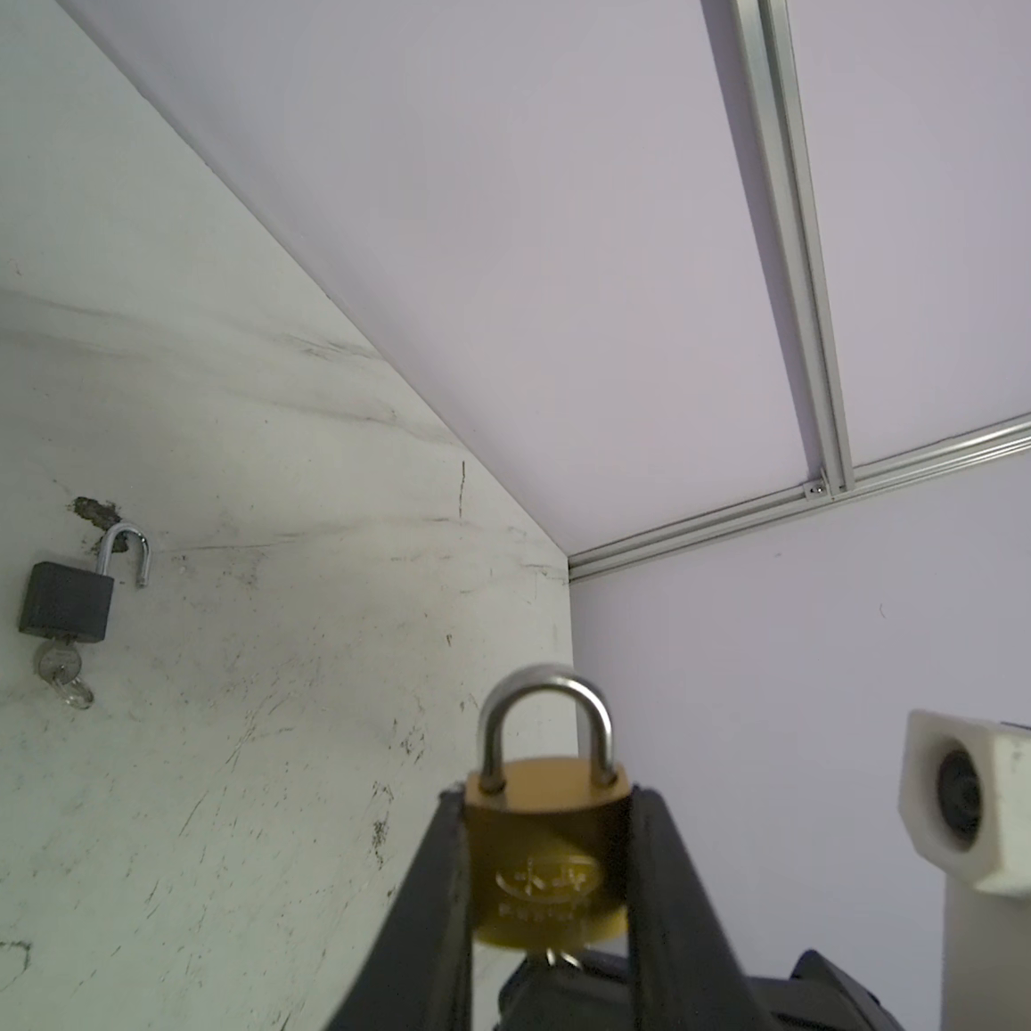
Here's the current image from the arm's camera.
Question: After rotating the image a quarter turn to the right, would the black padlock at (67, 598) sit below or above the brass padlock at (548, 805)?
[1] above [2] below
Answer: [1] above

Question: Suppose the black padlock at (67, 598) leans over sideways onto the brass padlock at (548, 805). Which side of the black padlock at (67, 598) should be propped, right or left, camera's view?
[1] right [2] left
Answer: [1] right

